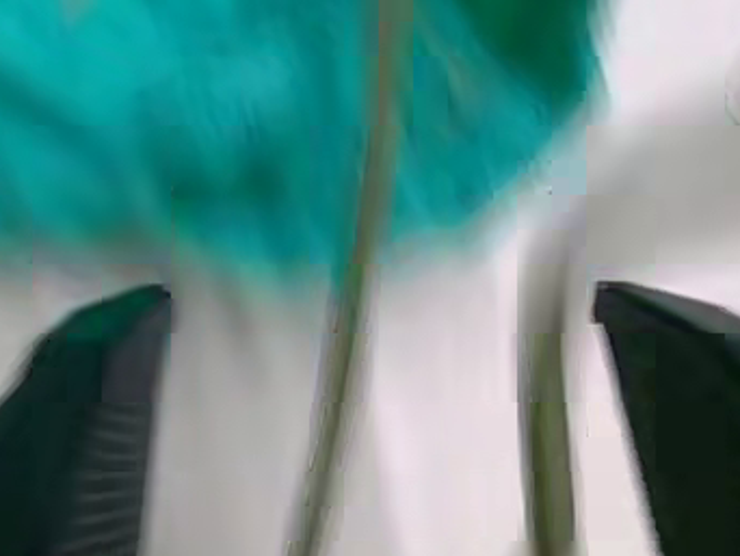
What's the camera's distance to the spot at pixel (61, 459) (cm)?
It's about 6.5 centimeters away.
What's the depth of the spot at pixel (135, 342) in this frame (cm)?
Its depth is about 8.2 centimeters.
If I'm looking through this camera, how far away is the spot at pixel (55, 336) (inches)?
I'd say 3.1 inches.
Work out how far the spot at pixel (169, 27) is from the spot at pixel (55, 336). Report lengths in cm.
Just about 9.2 centimeters.
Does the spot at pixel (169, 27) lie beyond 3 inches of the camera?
Yes
